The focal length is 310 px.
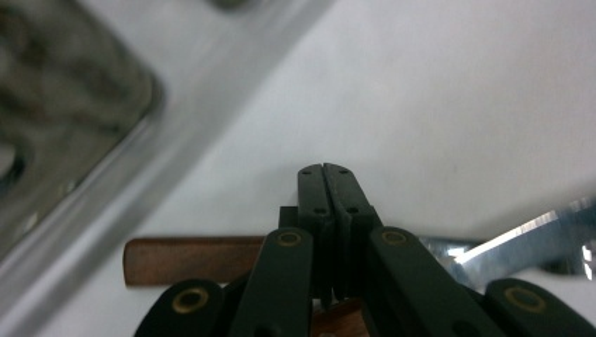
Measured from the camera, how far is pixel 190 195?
10.8cm

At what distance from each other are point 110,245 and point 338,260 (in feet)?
0.264

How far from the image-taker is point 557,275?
0.114m

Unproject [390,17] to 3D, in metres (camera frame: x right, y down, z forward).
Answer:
(0.036, -0.058, 0.117)

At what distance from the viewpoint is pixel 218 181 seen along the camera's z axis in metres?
0.109

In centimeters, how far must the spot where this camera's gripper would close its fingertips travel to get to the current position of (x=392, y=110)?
3.9

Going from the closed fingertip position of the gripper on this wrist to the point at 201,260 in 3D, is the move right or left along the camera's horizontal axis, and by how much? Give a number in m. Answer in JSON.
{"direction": "left", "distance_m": 0.038}

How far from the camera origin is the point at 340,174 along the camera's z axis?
9.0 centimetres

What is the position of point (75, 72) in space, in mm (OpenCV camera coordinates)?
(-49, -21, 67)

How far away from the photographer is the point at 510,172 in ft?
0.379

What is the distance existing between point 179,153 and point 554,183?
0.465ft

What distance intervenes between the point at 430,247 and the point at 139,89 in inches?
4.35

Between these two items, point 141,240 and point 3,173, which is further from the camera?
point 141,240

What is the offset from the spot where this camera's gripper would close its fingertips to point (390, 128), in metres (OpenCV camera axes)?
(0.025, -0.023, 0.001)

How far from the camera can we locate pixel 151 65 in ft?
0.362

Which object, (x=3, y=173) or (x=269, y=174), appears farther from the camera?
(x=269, y=174)

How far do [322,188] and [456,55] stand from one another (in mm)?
81

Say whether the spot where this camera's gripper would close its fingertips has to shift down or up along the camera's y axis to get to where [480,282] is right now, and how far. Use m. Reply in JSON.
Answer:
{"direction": "down", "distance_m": 0.029}

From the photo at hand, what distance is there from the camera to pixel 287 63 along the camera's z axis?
0.113 metres

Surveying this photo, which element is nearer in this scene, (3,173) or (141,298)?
(3,173)

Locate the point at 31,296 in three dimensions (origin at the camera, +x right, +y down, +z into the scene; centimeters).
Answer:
(-9.0, 4.3, 10.3)

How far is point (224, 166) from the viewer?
0.110 meters

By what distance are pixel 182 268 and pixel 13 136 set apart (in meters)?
0.052

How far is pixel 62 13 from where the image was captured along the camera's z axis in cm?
5.6
